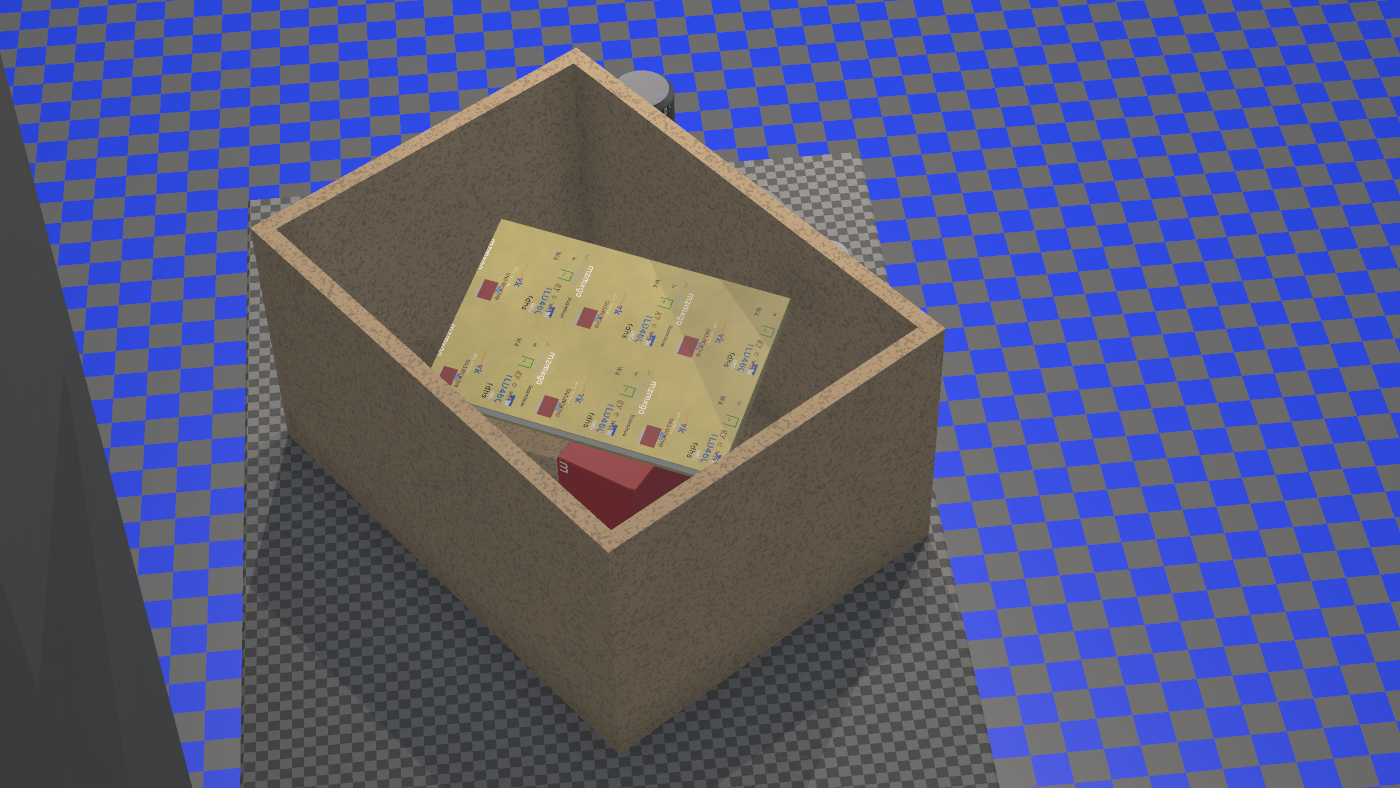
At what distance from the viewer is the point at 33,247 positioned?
2188mm

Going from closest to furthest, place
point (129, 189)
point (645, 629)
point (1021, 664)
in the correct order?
point (645, 629) < point (1021, 664) < point (129, 189)

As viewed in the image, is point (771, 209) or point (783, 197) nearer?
point (771, 209)

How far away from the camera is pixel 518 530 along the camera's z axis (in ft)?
5.871

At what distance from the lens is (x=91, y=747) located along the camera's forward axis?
7.420 feet

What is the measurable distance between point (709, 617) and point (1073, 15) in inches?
83.54

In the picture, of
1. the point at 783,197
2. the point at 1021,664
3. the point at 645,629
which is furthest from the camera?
the point at 1021,664

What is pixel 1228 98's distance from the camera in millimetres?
3642

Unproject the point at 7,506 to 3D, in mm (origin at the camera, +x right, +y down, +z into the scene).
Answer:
(-517, 84, 1990)

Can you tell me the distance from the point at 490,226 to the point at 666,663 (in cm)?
41.8

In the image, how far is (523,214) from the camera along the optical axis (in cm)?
208.1

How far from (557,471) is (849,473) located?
278 mm

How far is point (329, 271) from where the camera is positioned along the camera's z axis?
1.962 metres

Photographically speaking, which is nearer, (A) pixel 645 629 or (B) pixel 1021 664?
(A) pixel 645 629

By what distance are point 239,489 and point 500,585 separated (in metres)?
1.373

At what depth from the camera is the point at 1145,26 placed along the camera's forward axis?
3748mm

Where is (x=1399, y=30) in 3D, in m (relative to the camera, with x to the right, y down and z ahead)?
(0.982, -0.510, 3.737)

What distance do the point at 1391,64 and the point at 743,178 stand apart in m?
2.010

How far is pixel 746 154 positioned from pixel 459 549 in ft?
5.741

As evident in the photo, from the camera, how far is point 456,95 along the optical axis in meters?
3.662

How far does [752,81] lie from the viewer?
367.6 cm

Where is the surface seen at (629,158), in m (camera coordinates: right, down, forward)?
(-0.054, -0.179, 2.024)

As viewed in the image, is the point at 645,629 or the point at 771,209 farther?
the point at 771,209
